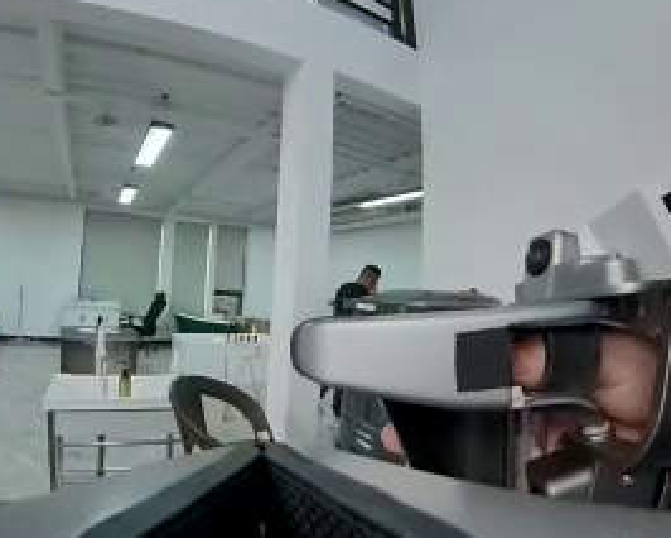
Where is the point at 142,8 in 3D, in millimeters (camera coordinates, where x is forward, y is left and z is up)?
(1440, 863, 1251)

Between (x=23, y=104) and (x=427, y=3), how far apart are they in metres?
3.384

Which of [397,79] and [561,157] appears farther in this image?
[397,79]

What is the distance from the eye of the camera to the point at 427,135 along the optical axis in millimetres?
2501

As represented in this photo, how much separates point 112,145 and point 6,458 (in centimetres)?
323.3

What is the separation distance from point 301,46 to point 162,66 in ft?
3.542

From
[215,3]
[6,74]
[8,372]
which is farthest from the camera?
[8,372]

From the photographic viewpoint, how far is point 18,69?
1971 millimetres

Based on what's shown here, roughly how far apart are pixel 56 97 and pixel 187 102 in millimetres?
1042

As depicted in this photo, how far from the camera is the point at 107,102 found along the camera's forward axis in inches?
104.80

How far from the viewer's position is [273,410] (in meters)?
2.000

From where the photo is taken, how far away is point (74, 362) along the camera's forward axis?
9.941 feet

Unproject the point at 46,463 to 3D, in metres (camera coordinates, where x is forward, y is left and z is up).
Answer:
(1.936, 1.870, -1.344)

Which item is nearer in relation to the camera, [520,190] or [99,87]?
[520,190]

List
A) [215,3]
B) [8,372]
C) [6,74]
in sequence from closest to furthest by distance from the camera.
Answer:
[215,3] → [6,74] → [8,372]

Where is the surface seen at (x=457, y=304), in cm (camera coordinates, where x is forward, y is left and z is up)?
(153.1, -48.9, -14.0)

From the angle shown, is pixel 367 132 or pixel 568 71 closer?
pixel 568 71

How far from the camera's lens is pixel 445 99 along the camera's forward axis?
2.384 meters

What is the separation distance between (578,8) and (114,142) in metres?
4.082

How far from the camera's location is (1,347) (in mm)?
4293

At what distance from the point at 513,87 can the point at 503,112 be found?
0.507 feet

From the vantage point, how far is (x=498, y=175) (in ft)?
6.937

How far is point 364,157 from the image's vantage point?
13.893ft
